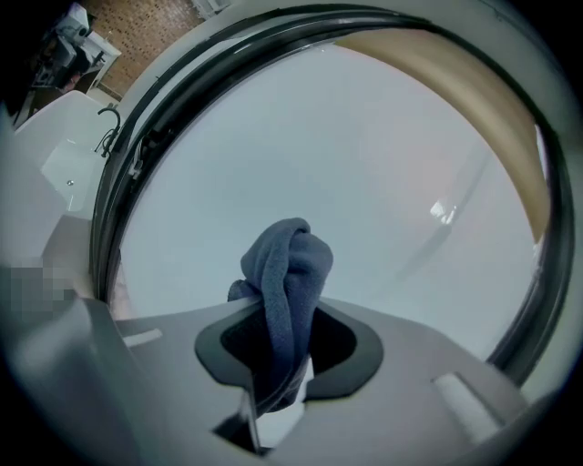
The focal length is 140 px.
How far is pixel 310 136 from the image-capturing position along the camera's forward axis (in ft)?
0.465

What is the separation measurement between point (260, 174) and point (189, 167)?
153mm

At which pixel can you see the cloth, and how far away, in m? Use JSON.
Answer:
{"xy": [289, 274], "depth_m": 0.083}

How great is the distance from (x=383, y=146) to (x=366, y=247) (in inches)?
4.44

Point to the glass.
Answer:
(364,174)

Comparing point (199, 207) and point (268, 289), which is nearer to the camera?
point (268, 289)

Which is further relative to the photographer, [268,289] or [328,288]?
[328,288]

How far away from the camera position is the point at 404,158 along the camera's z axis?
0.371 feet

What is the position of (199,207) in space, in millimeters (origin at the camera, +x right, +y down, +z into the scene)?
(-132, -31, 172)

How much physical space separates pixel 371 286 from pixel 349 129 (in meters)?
0.170

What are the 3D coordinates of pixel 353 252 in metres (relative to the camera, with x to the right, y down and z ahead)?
(0.058, 0.021, 0.120)

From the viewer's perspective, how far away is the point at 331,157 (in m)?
0.133

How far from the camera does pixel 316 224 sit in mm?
131

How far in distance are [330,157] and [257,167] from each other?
0.280 feet

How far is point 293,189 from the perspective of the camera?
140mm

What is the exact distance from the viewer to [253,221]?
0.484ft

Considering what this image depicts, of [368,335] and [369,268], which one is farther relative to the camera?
[369,268]

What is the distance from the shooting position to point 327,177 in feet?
0.434

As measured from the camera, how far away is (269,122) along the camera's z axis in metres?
0.159
